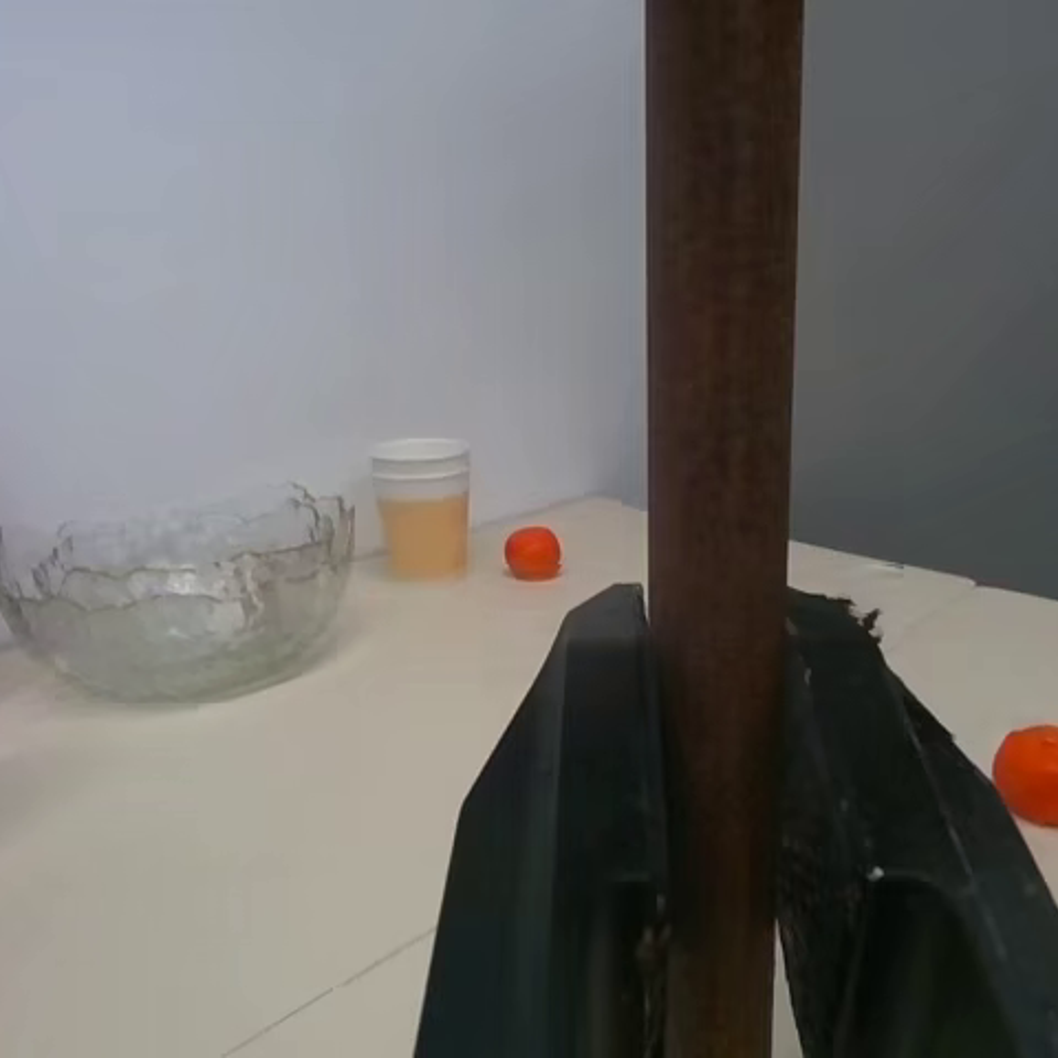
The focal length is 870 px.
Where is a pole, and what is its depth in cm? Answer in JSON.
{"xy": [721, 56], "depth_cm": 6.4}
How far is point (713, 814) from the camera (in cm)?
7.6
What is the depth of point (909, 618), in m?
0.550
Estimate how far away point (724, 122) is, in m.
0.065
